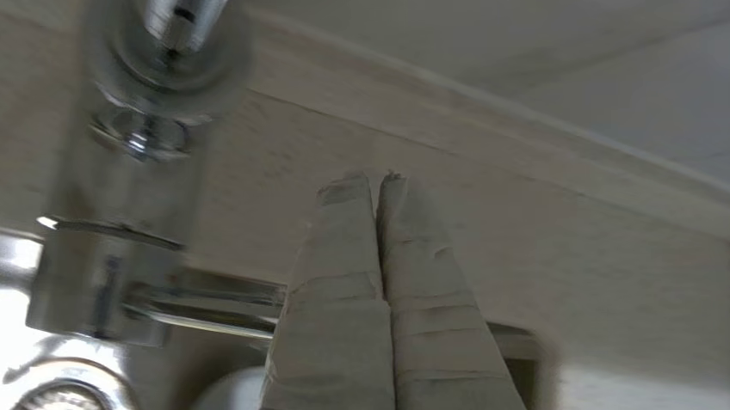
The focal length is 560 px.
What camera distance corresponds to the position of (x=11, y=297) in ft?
1.216

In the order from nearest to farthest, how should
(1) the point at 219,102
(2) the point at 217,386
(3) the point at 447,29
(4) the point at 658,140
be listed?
(1) the point at 219,102, (3) the point at 447,29, (4) the point at 658,140, (2) the point at 217,386

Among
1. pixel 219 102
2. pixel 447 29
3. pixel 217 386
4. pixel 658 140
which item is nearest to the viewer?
pixel 219 102

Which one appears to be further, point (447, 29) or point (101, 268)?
point (447, 29)

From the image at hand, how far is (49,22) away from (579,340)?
30.9 cm

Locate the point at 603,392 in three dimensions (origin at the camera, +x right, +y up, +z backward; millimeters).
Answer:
(136, -109, -333)

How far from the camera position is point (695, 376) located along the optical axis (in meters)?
0.371

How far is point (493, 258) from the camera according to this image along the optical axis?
1.011 feet

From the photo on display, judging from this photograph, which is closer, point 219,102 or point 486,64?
point 219,102

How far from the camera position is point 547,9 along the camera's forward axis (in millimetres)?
205

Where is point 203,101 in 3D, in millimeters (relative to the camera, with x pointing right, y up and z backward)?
(-42, 27, -144)

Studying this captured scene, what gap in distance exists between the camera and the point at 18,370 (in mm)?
368

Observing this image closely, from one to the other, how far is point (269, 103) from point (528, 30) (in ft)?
0.380

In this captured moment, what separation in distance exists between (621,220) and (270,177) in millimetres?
222

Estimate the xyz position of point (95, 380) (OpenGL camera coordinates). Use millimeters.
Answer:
(-197, -127, -386)

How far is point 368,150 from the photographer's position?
0.926 ft

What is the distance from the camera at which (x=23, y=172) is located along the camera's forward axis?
0.200m

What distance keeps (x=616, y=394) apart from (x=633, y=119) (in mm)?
164

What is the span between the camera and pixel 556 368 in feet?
1.053

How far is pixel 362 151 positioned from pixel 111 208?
144mm

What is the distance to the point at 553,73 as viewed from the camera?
0.245 m

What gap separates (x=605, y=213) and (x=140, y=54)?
0.294 metres

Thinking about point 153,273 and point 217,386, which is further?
point 217,386
